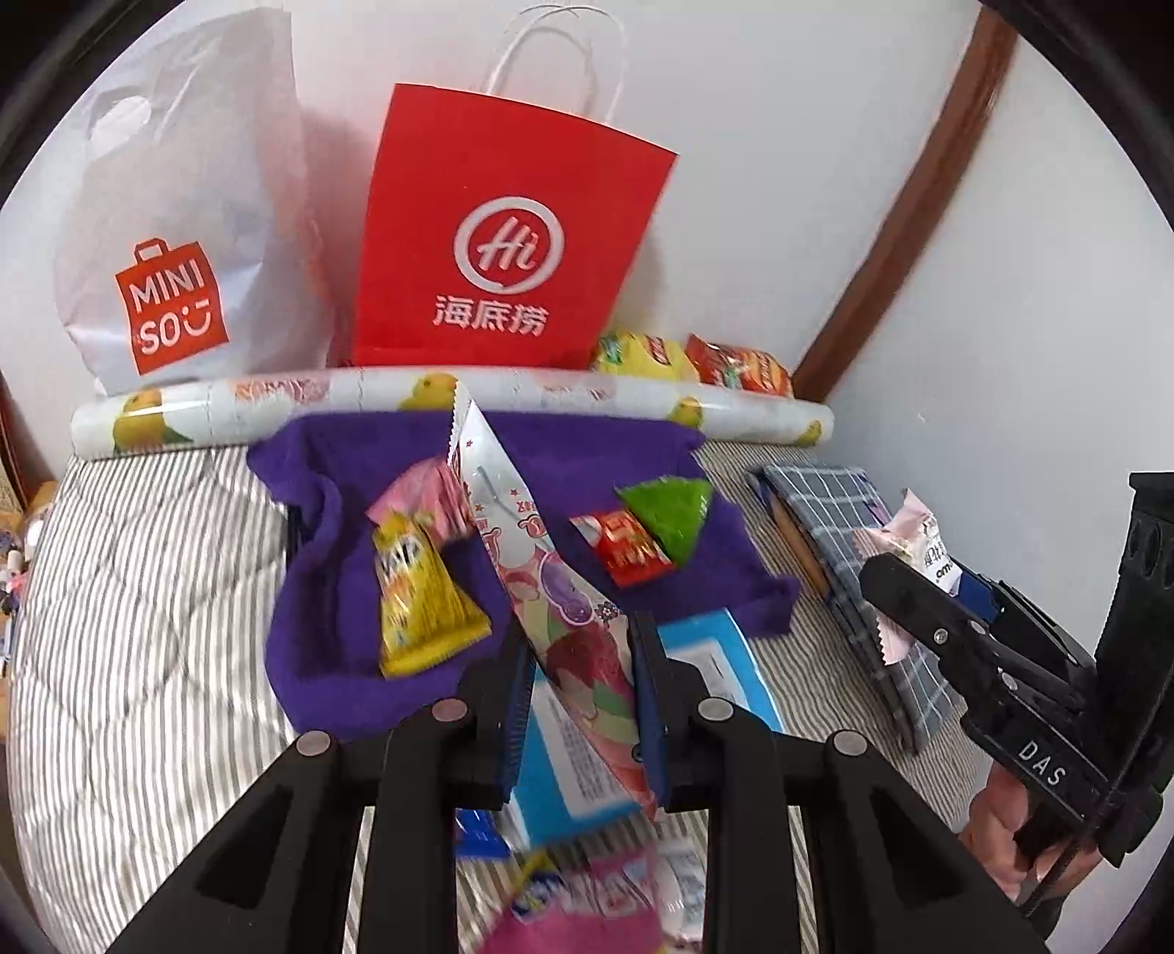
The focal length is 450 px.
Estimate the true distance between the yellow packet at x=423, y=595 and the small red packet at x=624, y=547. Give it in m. ~0.151 m
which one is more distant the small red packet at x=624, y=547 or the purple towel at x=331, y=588 the small red packet
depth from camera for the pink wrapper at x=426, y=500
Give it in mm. ~257 mm
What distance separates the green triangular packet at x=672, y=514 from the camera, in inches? ~12.9 in
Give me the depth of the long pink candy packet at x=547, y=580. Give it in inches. ~4.4 in
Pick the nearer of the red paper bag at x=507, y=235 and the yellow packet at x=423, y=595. the yellow packet
